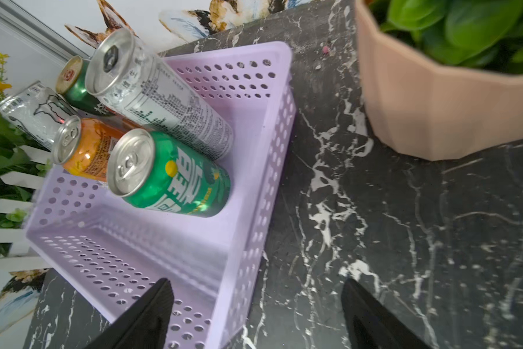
Query: By the rule that equal-sized things look smaller with distance, which of two equal-sized objects at these positions would seem largest, the slim silver can at pixel <132, 81> or the potted plant at pixel <453, 55>?
Result: the potted plant
Query: Someone faces the lens and wants the potted plant at pixel <453, 55>. Starting from the green-and-gold can at pixel <163, 177>, which way should they reach, their right or left?
Result: left
Query: To get the slim silver can at pixel <132, 81> closer to the gripper, should someone slide it right or left in the camera image?
Result: right
Query: Taking image rows numbered from the bottom, is the row of the slim silver can at pixel <132, 81> minus the row of the green-and-gold can at pixel <163, 177> negative or positive?
Result: positive
Query: If the picture stays fixed, which way must the frame move to put the slim silver can at pixel <132, 81> in the centre, right or left?
Result: left
Query: If the camera may only move in a straight line, which of the potted plant at pixel <453, 55> or the green-and-gold can at pixel <163, 177> is the shorter trip to bump?
Result: the potted plant
